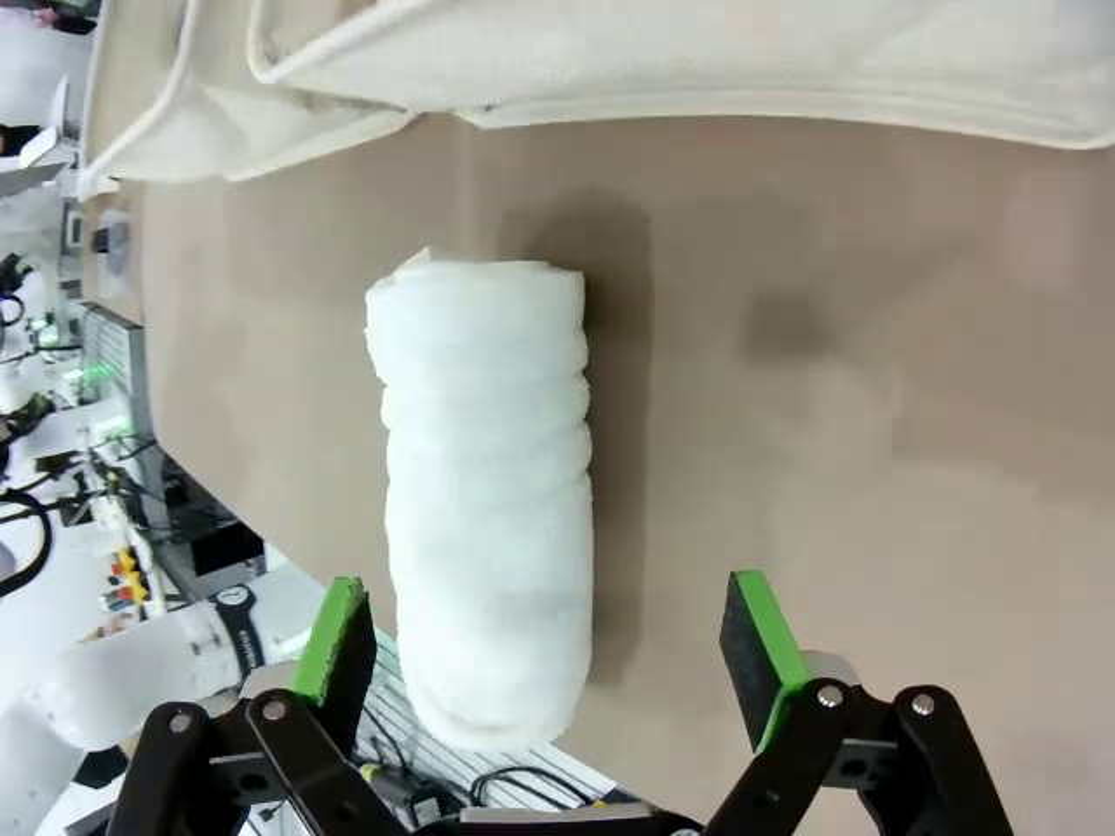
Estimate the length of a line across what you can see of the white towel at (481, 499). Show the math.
Real span ≈ 7.9 cm
Endpoints: (386, 505), (591, 494)
Span in pixels = √((591 − 386)² + (505 − 494)²) = 205 px
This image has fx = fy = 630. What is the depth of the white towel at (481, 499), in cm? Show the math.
Depth = focal length × real span / span in pixels = 630 × 7.9 / 205 = 24.3 cm
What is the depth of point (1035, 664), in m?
0.163
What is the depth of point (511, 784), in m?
0.599
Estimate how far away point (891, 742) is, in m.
0.086
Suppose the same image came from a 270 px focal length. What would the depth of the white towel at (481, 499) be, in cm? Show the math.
Depth = focal length × real span / span in pixels = 270 × 7.9 / 205 = 10.4 cm
